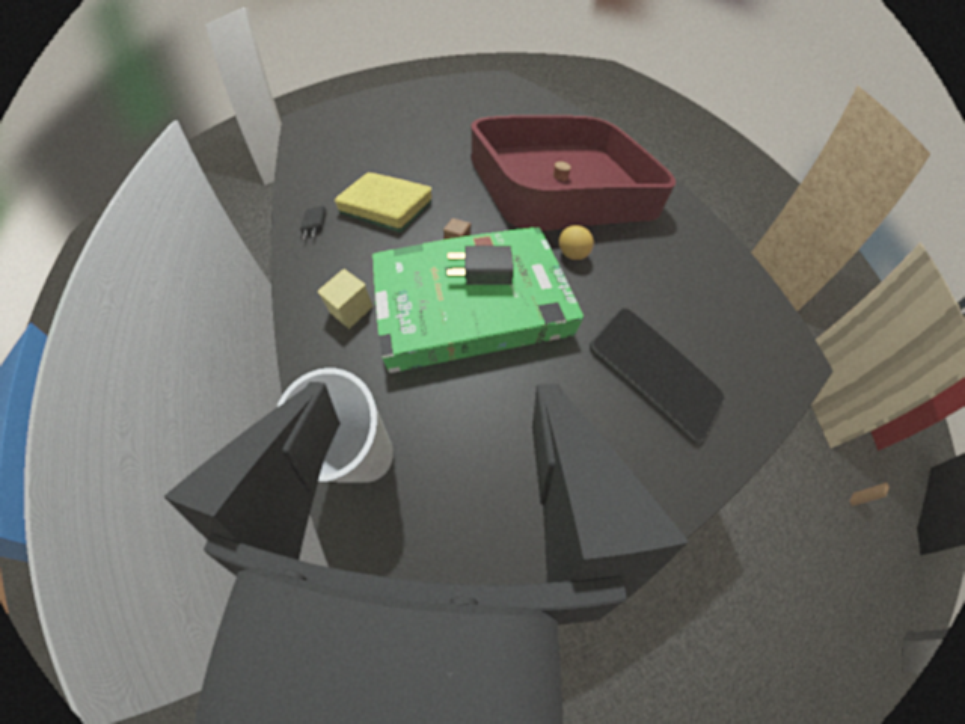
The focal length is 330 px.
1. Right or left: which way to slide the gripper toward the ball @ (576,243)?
Right.
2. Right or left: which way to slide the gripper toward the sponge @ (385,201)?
Left.
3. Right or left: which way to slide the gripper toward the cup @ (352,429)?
Left.
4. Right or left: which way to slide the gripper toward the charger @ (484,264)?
Right.
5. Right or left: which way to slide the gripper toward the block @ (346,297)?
Left.
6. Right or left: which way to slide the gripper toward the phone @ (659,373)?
Right.
